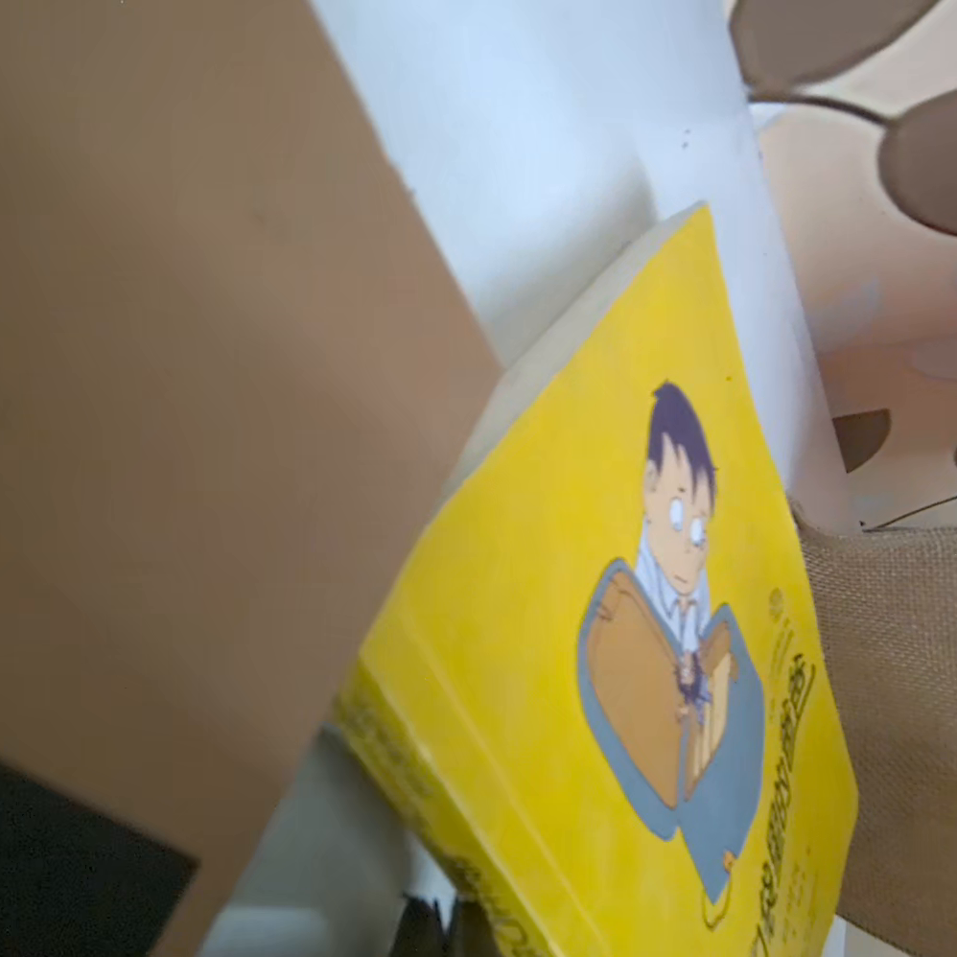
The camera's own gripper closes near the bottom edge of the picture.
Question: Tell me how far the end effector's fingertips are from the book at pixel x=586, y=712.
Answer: Roughly 3.8 centimeters.

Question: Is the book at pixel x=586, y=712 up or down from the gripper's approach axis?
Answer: Up.

